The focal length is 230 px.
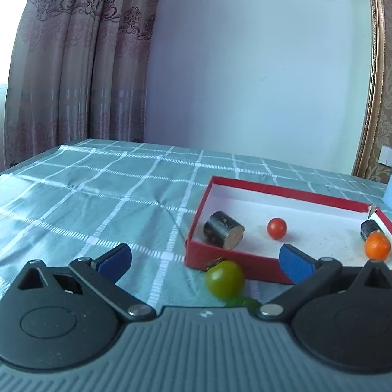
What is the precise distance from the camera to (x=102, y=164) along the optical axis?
0.45 meters

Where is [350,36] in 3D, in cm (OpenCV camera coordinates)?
(78.2, -82.0, 72.5)

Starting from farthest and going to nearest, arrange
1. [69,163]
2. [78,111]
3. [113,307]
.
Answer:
[78,111], [69,163], [113,307]

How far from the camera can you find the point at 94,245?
224 mm

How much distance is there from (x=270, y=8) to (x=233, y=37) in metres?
0.28

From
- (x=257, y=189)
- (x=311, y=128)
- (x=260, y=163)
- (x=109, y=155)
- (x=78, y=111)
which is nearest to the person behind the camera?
(x=257, y=189)

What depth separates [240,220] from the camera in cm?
30.8

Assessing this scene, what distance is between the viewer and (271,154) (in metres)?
1.13

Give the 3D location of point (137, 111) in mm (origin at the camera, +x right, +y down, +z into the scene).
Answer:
(-354, -504, 1260)

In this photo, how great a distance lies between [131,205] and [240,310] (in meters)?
0.27

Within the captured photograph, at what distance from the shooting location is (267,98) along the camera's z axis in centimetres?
102.8

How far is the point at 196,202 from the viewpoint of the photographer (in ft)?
1.14

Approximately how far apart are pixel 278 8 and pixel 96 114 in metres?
1.08

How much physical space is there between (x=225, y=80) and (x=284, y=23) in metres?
0.47

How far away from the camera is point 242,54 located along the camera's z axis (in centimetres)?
97.9

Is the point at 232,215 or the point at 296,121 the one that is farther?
the point at 296,121

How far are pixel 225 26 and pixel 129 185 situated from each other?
1.09m

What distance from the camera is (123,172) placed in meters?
0.43

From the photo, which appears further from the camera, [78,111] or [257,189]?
[78,111]

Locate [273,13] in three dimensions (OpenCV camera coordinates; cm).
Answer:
(39.4, -95.1, 83.3)

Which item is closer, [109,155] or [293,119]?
[109,155]

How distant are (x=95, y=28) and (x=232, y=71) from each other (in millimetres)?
722

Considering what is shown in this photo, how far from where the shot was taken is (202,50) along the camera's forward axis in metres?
1.03
